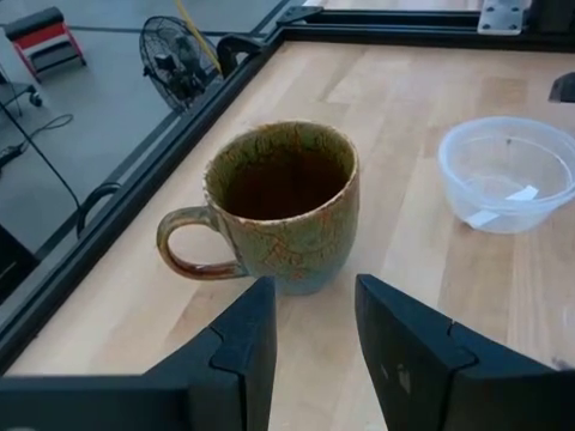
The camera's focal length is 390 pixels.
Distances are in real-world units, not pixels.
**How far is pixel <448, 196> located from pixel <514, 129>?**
about 8.9 centimeters

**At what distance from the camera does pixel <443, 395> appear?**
about 6.1 centimeters

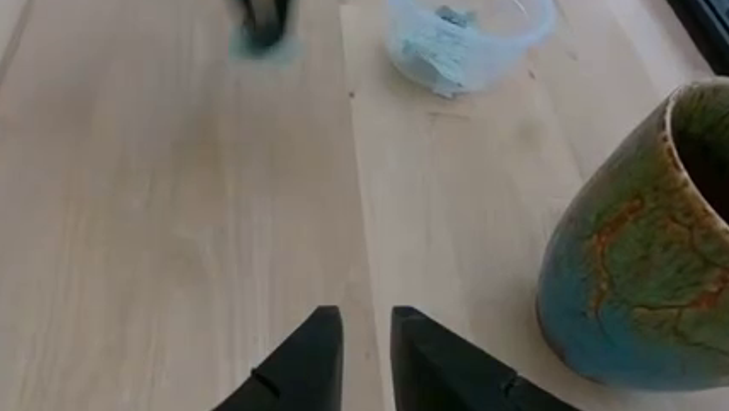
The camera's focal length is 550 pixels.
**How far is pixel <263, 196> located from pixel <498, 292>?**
about 12.4 centimeters

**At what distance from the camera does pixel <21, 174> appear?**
about 24.0 centimeters

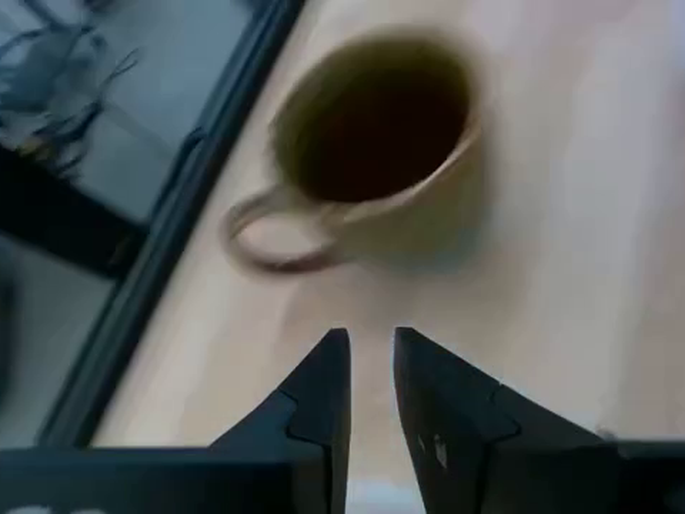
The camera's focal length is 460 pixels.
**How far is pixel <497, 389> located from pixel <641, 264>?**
about 20.3 centimeters

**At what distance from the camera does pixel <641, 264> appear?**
about 23.4 centimeters

